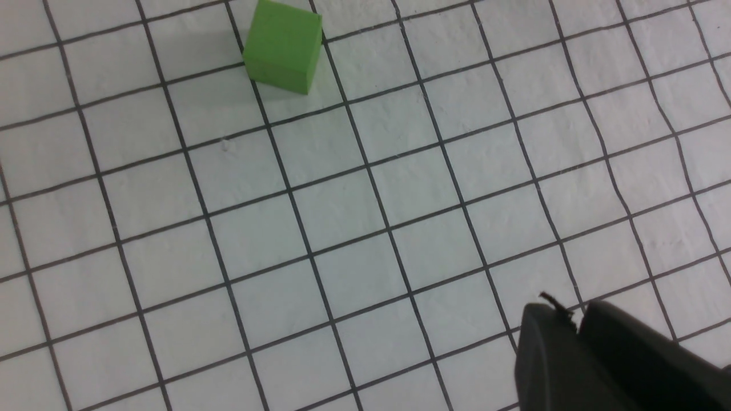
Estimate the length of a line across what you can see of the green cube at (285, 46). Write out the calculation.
True size ≈ 3.7 cm
Edges: (248, 36), (318, 56)
Size in pixels = √((318 - 248)² + (56 - 36)²) = 73 px
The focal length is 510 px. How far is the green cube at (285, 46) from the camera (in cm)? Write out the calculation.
Depth = focal length × true size / size in pixels = 510 × 3.7 / 73 = 25.8 cm
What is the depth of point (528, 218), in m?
0.32
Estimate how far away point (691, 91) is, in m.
0.34
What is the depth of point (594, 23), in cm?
34.1
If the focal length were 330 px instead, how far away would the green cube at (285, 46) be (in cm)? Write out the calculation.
Depth = focal length × true size / size in pixels = 330 × 3.7 / 73 = 16.7 cm
